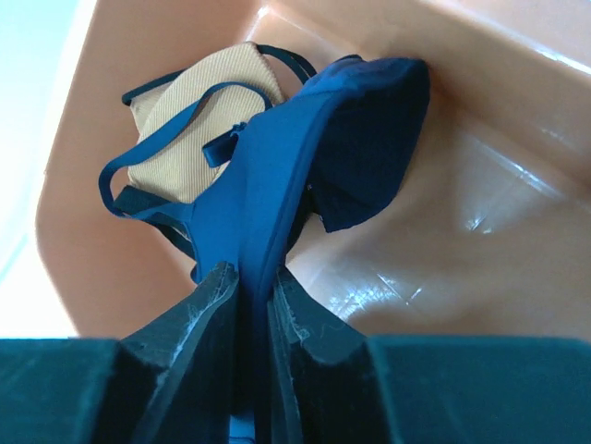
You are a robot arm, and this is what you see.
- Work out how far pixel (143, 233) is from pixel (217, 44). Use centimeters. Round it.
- It's about 17 cm.
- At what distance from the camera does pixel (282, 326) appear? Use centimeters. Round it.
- It's about 9 cm away.
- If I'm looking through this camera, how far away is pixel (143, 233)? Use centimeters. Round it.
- I'd say 35 cm.
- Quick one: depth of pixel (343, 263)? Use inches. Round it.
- Around 10 in.
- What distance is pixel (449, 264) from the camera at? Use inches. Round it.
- 9 in, roughly.
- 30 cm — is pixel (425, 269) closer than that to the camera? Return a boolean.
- True
